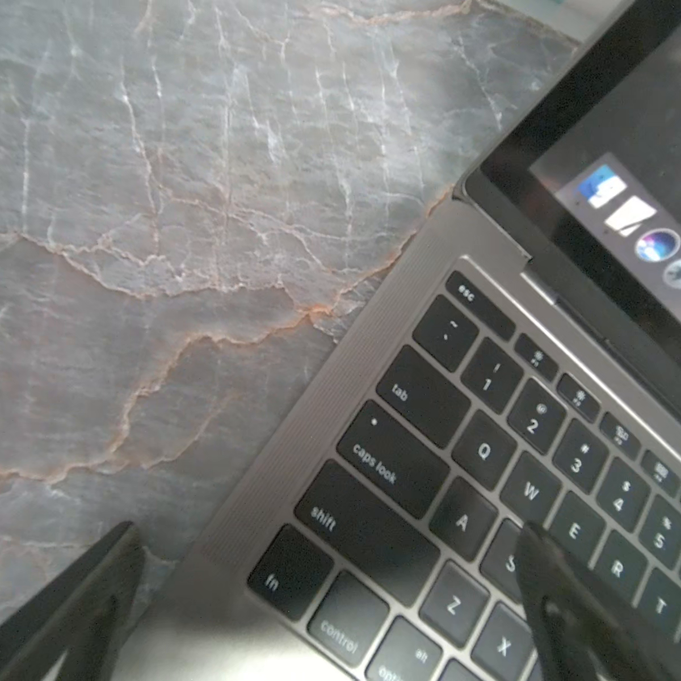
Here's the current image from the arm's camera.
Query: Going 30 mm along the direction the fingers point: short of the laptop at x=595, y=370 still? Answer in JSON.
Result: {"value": true}
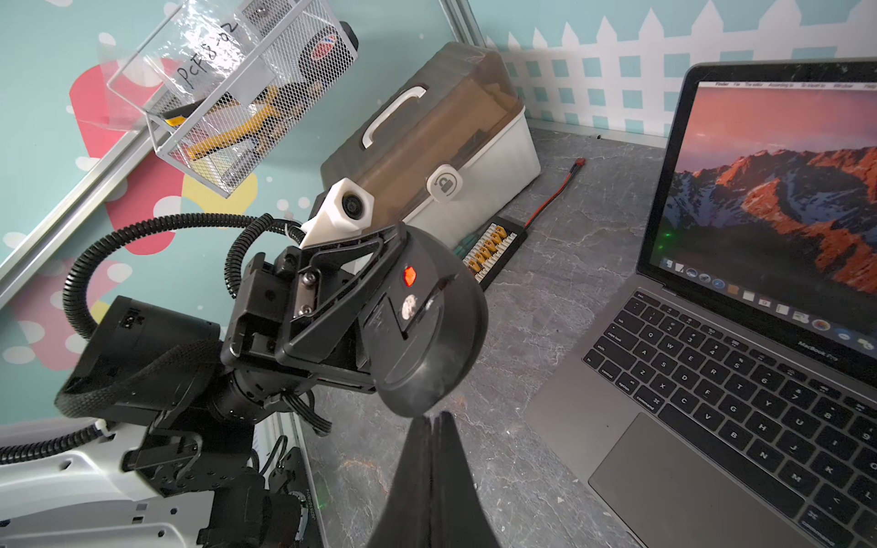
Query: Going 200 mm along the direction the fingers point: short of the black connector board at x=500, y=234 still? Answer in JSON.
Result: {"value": true}
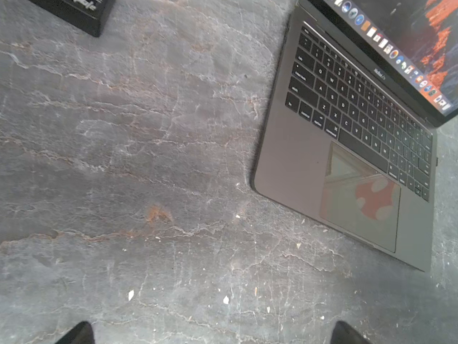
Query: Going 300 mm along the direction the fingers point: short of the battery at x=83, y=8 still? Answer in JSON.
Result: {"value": false}
